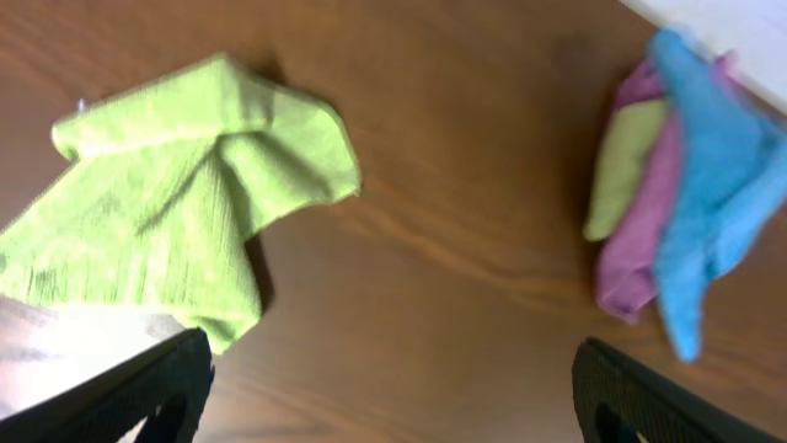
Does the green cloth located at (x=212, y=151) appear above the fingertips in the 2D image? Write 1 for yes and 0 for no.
1
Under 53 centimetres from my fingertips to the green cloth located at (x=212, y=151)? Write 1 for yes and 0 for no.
1
